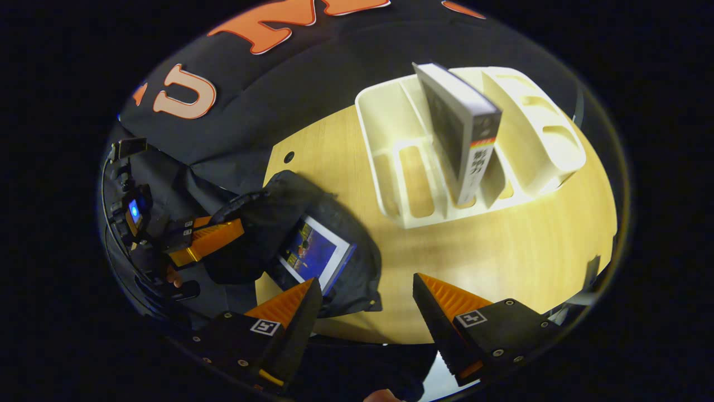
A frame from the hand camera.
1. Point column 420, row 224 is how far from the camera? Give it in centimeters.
30.5 cm.
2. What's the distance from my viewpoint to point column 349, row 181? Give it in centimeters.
42.6 cm.
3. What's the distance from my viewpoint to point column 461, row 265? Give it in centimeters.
24.6 cm.
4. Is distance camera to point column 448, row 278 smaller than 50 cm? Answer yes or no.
Yes.
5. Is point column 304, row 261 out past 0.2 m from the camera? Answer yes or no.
Yes.
